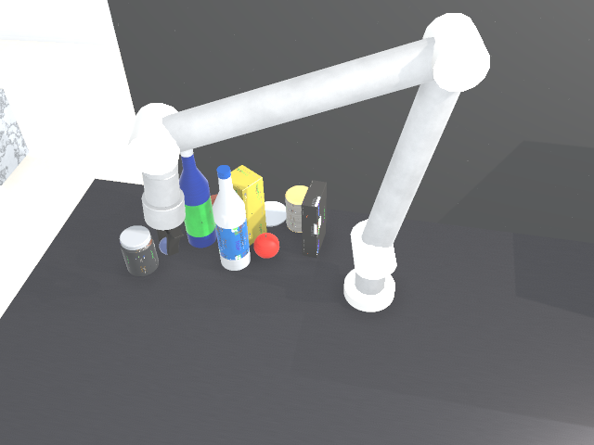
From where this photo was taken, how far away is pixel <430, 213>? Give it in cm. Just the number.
208
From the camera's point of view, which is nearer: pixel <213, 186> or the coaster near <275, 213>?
coaster near <275, 213>
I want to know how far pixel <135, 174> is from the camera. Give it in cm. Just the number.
310
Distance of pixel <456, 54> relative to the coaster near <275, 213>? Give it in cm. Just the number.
81
